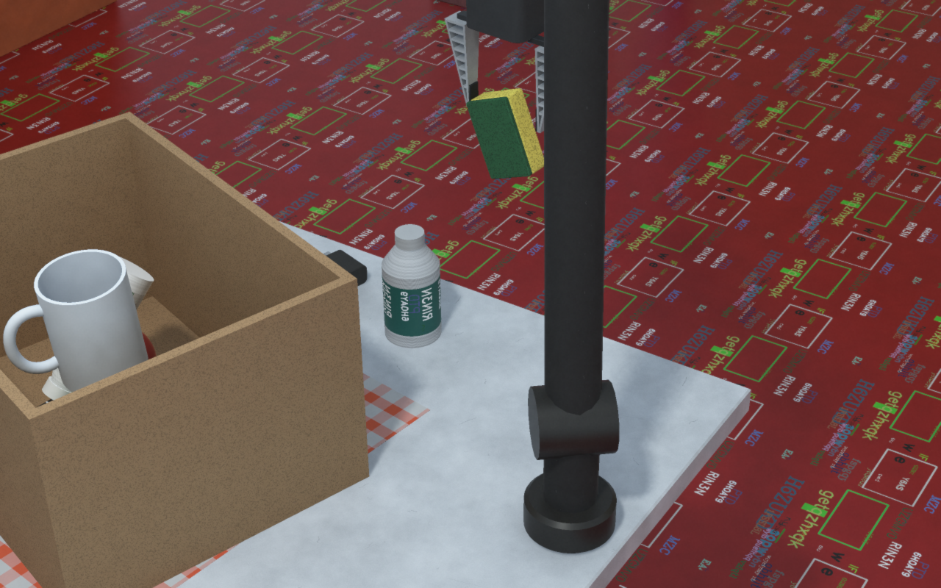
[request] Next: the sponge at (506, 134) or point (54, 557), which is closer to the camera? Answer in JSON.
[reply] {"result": "point (54, 557)"}
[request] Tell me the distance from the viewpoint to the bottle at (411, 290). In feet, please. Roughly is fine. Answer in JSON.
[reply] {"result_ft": 5}
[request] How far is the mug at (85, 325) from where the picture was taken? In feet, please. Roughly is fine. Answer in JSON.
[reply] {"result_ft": 4}
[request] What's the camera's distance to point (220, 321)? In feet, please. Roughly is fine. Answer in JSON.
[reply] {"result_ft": 5}
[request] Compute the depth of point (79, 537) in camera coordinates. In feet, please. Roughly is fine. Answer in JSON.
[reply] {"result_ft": 4}
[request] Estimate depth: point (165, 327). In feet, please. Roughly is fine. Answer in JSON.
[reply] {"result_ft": 5}
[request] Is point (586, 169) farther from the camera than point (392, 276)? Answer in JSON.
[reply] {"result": false}
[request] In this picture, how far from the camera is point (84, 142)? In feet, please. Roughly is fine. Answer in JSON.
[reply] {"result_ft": 5}
